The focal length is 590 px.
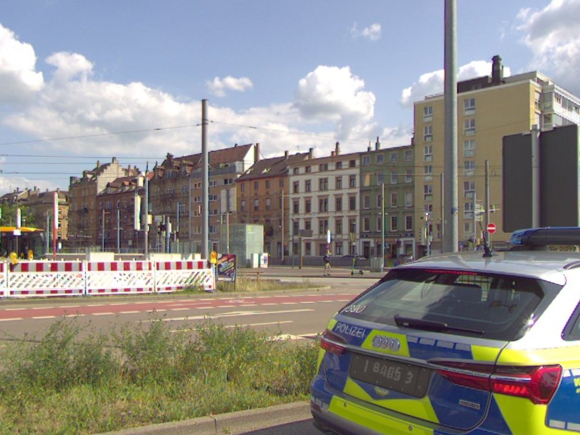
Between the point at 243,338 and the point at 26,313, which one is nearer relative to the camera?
the point at 243,338

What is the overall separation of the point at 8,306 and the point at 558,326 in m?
12.5

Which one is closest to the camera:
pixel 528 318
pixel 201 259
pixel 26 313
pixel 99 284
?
pixel 528 318

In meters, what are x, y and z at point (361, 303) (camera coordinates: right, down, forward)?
(0.45, 0.54, 3.88)

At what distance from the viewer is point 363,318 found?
3.72 metres

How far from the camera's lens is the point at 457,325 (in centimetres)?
362

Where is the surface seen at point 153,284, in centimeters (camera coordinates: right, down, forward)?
(-423, 198, 1762)

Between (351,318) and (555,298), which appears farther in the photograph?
(351,318)

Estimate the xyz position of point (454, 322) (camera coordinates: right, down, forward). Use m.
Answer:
(0.95, 0.60, 3.59)

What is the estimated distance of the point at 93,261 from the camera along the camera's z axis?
16485 mm

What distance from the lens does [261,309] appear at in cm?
1366

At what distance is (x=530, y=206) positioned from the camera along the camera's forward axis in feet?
32.6

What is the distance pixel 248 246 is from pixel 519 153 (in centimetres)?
4822

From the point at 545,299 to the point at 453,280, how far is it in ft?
1.97

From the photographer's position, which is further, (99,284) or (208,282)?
(208,282)

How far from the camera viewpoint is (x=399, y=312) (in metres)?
3.67

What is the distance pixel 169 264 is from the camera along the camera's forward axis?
17941mm

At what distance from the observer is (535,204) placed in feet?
32.8

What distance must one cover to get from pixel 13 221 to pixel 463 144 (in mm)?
65291

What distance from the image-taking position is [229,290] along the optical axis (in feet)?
60.8

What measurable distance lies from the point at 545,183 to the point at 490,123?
249 ft

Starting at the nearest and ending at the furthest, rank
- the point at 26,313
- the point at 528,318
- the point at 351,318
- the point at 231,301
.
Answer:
the point at 528,318, the point at 351,318, the point at 26,313, the point at 231,301

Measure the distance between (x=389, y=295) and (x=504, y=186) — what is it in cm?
733
